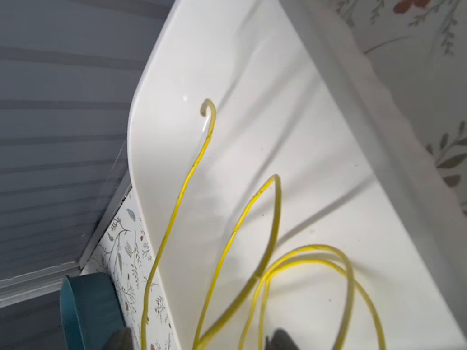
Where's the white plastic tub seen at (x=251, y=27) relative to you, gripper frame, all three ways (inches)? Round it.

right: 1; up: 3; forward: 5

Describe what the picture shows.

A yellow cord with loops and a hooked end lies in and over a white tray-like container on a floral-patterned surface, with a grey ridged panel and a teal object off to the side.

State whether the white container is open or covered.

Open, with no lid on

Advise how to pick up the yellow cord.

Pinch one strand gently and lift slowly so the loops don't snag or tangle.

